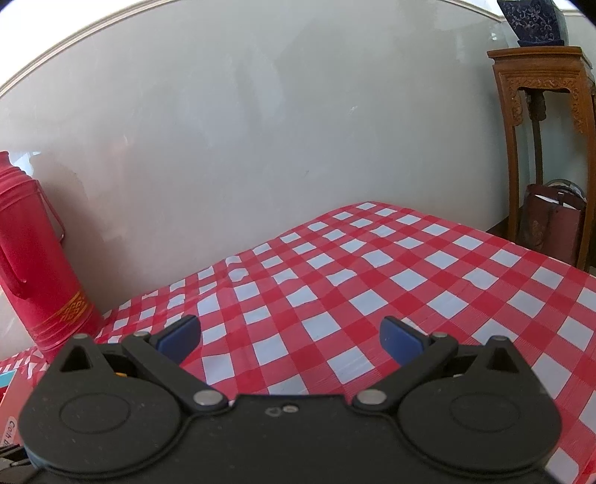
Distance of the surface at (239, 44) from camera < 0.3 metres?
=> No
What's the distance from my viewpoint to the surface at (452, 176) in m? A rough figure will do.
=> Around 0.67 metres
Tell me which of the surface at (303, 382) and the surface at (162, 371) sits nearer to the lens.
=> The surface at (162, 371)
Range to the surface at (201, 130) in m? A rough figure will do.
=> Around 0.45 metres
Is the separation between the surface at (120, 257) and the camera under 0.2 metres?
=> No
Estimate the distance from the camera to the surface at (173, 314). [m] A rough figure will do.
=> Around 0.38 metres
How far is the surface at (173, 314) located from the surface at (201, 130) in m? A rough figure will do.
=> Around 0.32 metres
